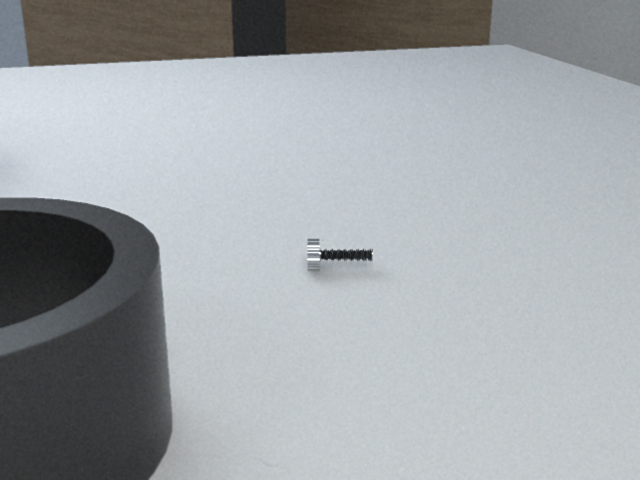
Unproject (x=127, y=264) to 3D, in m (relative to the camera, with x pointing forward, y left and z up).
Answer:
(0.192, 0.045, -0.006)

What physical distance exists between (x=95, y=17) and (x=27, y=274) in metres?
4.712

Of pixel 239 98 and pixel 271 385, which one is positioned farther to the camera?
pixel 239 98

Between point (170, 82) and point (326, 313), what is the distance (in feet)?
1.300

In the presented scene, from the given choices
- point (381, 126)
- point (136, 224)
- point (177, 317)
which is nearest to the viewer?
point (136, 224)

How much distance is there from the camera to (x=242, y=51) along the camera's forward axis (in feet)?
11.451

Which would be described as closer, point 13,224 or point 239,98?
point 13,224

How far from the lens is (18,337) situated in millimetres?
159

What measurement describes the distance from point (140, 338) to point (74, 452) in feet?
0.090

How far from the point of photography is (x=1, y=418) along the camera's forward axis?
157 mm

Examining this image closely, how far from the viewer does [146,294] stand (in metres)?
0.184

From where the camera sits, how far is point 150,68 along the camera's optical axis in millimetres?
677

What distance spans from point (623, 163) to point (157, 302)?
0.314 m

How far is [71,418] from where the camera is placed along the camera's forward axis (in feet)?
0.550

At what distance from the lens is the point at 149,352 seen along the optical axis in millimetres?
188

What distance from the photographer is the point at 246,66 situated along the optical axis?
0.686 m

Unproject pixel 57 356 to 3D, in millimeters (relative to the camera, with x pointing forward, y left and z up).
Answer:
(161, 51, -23)

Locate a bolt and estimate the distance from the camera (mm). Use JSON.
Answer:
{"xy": [333, 255], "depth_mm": 302}
